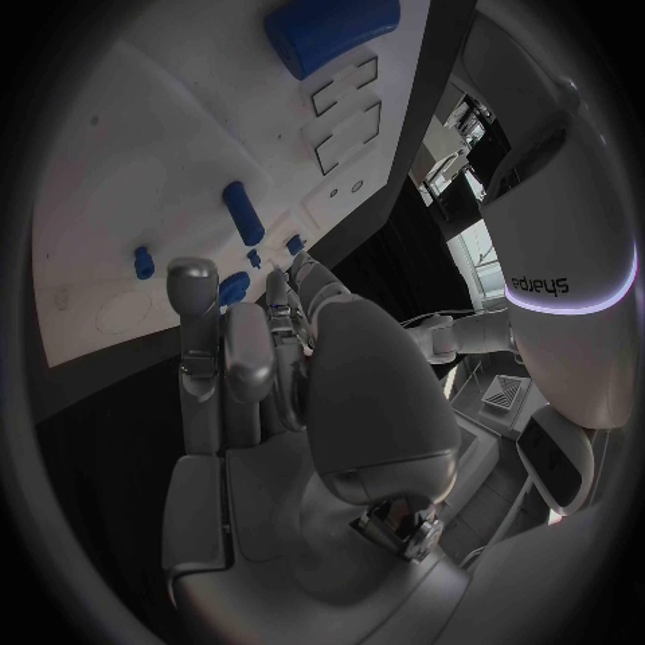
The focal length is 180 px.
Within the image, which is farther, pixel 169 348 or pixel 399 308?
pixel 399 308

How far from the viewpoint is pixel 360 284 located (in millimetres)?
1493

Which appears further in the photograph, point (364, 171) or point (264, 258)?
point (264, 258)

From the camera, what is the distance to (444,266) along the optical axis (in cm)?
129.0

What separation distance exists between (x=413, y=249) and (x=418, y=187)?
48.4cm

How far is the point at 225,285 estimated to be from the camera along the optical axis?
22.8 cm

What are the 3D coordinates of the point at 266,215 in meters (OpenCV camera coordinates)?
(-0.057, -0.094, 0.182)

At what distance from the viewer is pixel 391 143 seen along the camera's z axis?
0.626ft

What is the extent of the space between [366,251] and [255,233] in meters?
1.492

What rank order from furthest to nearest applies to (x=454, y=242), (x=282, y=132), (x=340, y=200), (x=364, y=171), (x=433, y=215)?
(x=454, y=242), (x=433, y=215), (x=340, y=200), (x=364, y=171), (x=282, y=132)

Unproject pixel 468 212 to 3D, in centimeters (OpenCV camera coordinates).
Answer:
(119.7, -69.2, 103.8)

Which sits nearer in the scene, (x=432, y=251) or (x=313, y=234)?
(x=313, y=234)

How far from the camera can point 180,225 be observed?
0.095 meters

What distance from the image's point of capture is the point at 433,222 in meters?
1.273

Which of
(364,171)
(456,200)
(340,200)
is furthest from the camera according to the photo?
(456,200)

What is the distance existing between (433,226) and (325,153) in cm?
160.8

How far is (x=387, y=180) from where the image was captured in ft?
1.013

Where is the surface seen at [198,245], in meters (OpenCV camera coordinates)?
(-0.099, -0.050, 0.124)

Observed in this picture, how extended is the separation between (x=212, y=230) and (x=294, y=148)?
0.289 feet

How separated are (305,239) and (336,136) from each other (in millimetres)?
184

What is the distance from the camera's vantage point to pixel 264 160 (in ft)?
0.383

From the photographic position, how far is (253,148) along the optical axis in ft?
0.332

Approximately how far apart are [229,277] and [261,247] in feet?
0.187
